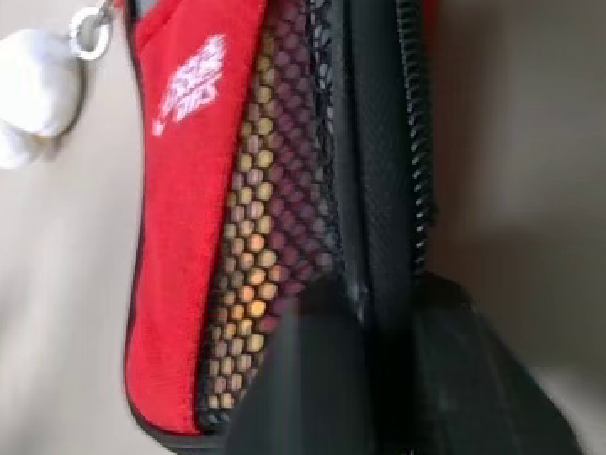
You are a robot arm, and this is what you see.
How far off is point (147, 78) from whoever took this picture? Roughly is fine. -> ~18 cm
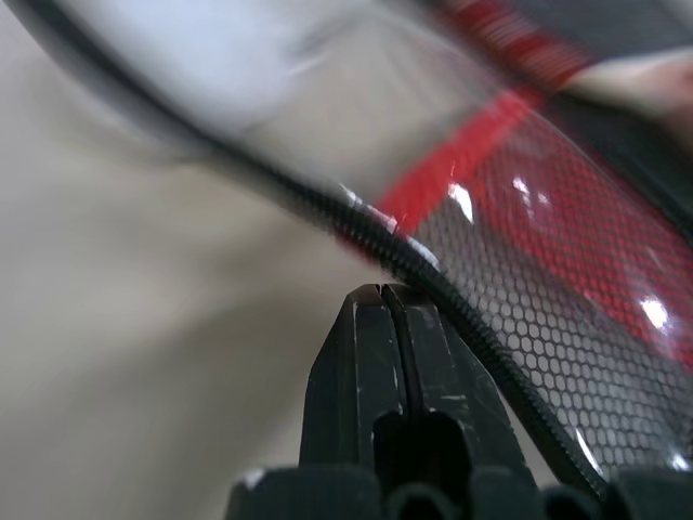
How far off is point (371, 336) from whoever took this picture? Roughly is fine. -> ~7 cm
